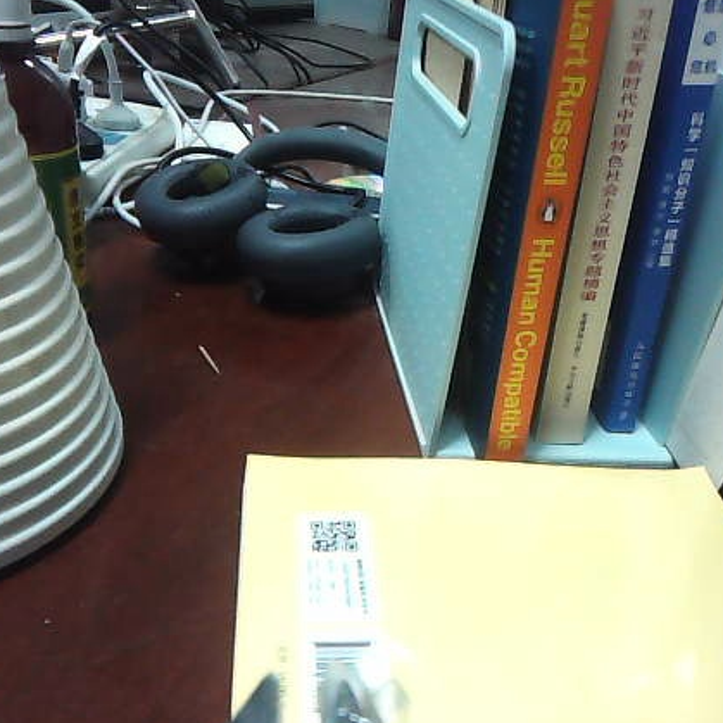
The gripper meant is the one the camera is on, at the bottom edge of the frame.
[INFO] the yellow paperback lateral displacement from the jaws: Right by 6.6 centimeters.
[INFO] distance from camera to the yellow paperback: 25.5 centimeters.
